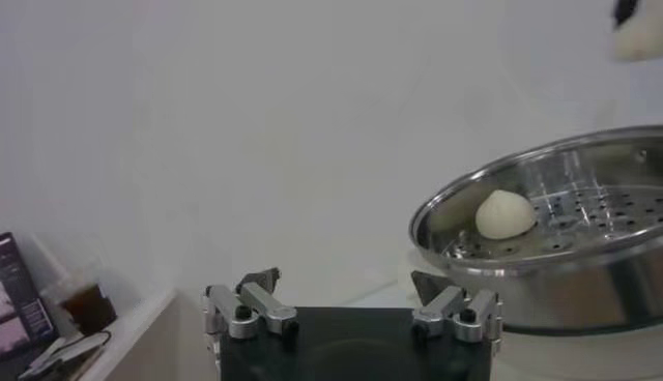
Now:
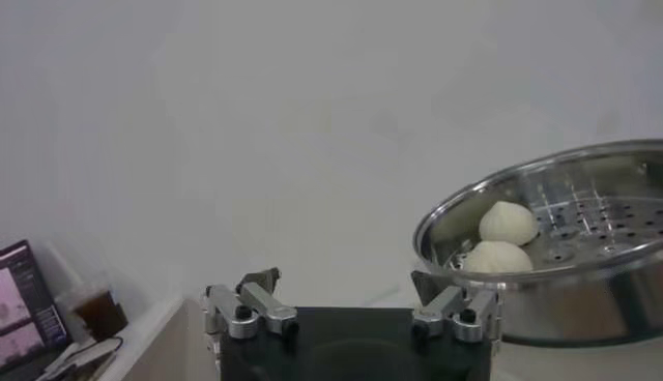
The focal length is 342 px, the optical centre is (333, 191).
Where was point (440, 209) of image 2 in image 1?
[437, 198]
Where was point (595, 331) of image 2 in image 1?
[596, 319]
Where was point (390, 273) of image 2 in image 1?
[384, 266]
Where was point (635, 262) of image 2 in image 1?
[636, 247]
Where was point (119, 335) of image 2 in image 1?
[107, 330]
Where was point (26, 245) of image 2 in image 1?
[10, 238]
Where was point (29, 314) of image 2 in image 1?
[14, 308]
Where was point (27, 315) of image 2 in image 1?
[12, 309]
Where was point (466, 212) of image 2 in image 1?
[463, 202]
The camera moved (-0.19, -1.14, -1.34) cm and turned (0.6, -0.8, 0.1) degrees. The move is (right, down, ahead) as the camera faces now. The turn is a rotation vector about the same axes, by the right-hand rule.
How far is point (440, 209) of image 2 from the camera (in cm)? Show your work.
Match in image 1: (437, 198)
Lens distortion: small
Corrected for the turn = (437, 198) rotated by (-0.6, 0.8, -0.1) degrees = (442, 201)
Shift in y = 201 - 209 = -8 px, too small to triangulate
Estimated depth ~ 50.7 cm
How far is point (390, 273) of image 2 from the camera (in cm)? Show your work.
Match in image 1: (384, 266)
Lens distortion: small
Corrected for the turn = (384, 266) rotated by (-0.6, 0.8, -0.1) degrees = (389, 270)
Shift in y = 270 - 273 = -3 px, too small to triangulate
Estimated depth ~ 76.1 cm
